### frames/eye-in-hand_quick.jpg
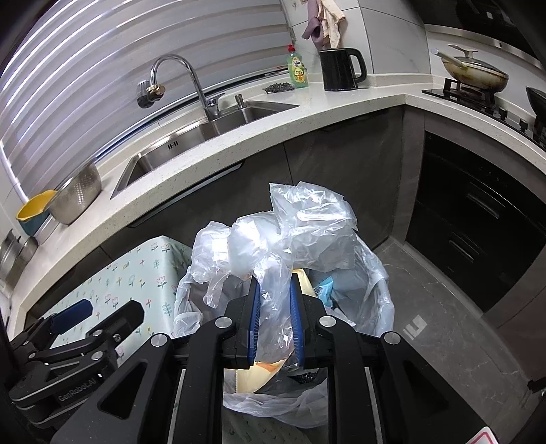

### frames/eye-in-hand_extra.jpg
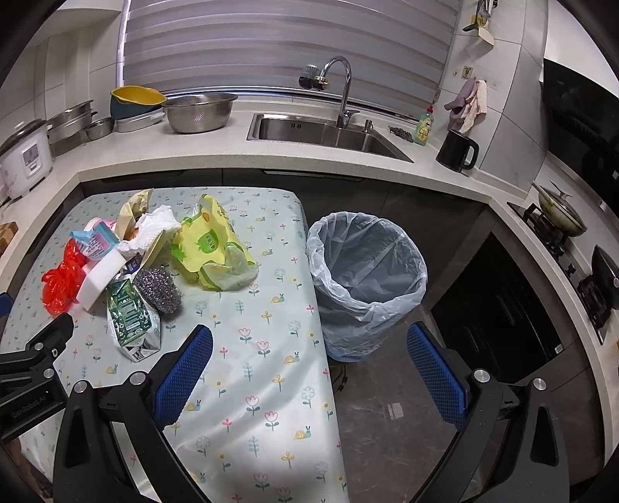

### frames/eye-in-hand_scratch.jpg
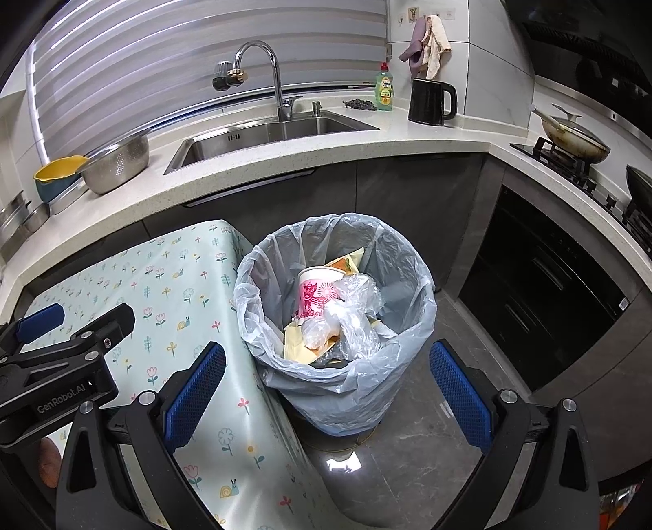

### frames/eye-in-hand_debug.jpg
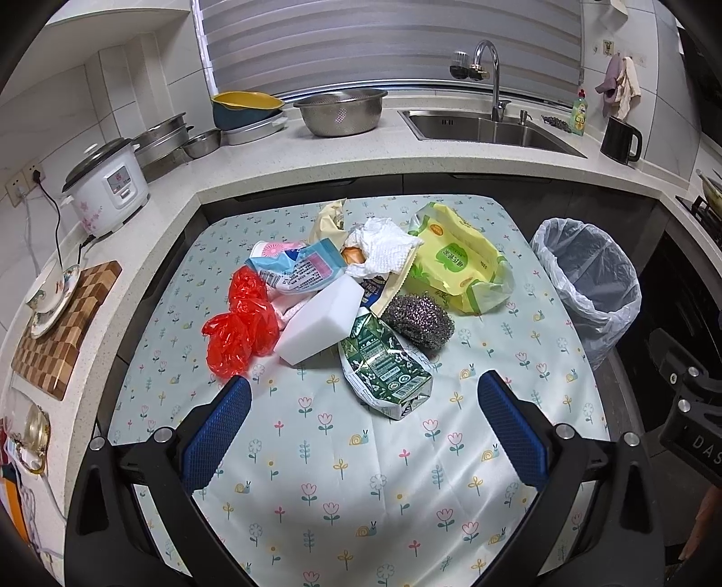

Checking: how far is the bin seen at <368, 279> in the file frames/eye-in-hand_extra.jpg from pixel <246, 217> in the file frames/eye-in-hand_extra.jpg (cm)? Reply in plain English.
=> About 34.9 centimetres apart.
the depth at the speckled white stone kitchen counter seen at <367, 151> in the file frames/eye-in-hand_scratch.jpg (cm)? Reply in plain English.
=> Roughly 52.3 centimetres.
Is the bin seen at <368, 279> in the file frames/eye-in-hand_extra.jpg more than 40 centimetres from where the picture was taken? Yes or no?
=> yes
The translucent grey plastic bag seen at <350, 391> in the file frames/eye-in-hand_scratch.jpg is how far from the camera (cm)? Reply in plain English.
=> Somewhere near 23.1 centimetres.
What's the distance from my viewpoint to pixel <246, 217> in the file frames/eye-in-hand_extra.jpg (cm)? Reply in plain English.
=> It's roughly 47.6 centimetres from the lens.
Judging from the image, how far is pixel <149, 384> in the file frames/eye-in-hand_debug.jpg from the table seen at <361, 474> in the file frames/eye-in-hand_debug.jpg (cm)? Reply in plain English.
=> approx 33.2 centimetres
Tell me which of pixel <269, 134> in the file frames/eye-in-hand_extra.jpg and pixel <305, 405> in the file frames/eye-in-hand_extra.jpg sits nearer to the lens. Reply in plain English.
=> Pixel <305, 405> in the file frames/eye-in-hand_extra.jpg is nearer.
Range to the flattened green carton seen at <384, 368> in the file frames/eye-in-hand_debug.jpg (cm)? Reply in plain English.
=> Somewhere near 28.2 centimetres.
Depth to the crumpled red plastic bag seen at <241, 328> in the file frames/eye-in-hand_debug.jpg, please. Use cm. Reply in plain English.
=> Looks like 28.5 centimetres.
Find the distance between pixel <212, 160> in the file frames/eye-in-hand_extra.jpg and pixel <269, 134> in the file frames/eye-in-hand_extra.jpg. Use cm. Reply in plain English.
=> I get 51.5 centimetres.
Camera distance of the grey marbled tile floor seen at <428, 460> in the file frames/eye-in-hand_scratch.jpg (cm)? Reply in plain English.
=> Around 66.6 centimetres.
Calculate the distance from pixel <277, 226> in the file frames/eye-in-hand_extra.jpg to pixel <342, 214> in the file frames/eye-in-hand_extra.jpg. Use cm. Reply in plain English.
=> roughly 14.7 centimetres
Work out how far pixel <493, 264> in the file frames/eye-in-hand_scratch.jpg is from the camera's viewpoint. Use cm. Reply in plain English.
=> Estimated at 82.7 centimetres.
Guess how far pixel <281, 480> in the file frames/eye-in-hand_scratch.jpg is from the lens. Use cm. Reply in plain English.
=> 15.4 centimetres.
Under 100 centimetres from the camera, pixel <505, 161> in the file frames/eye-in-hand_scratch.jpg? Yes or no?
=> yes
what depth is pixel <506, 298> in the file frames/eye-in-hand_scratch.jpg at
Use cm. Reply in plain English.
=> Somewhere near 79.9 centimetres.
